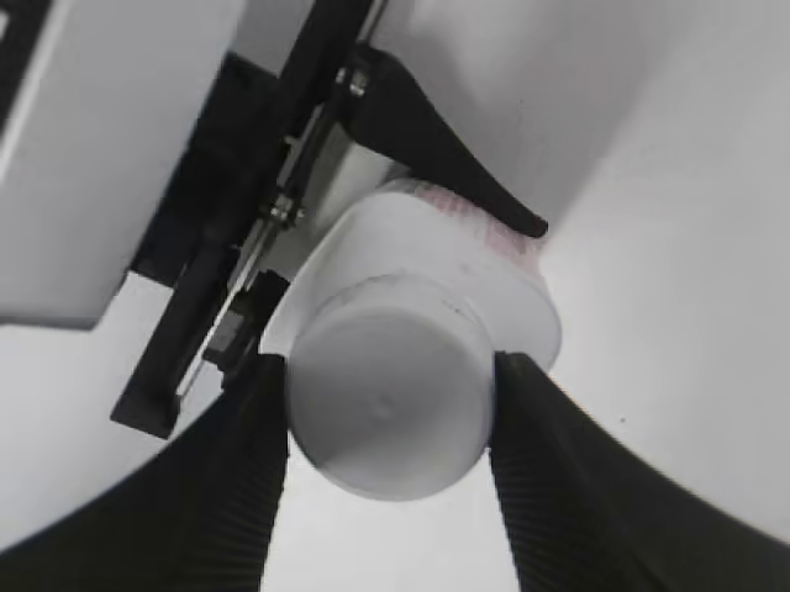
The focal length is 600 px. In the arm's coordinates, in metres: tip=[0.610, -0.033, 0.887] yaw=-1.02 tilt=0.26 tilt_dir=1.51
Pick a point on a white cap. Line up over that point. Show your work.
White cap: pixel (385, 401)
Where the gripper would land: (392, 400)
Offset right in the picture ≈ 0.001 m
Offset up in the picture ≈ 0.008 m
Picture right, in the arm's axes = (cos(yaw), sin(yaw)) = (cos(-1.02), sin(-1.02)) = (0.523, -0.852)
Picture up, in the arm's axes = (-sin(yaw), cos(yaw)) = (0.852, 0.523)
Move = offset right · picture right + offset up · picture up = 0.001 · (0.523, -0.852) + 0.008 · (0.852, 0.523) = (0.007, 0.003) m
Target = tip + move = (0.610, -0.033) + (0.007, 0.003) = (0.617, -0.030) m
Length of the move = √(0.007² + 0.003²) = 0.008 m
Lined up already (within 0.02 m)? 0.008 < 0.02, so yes
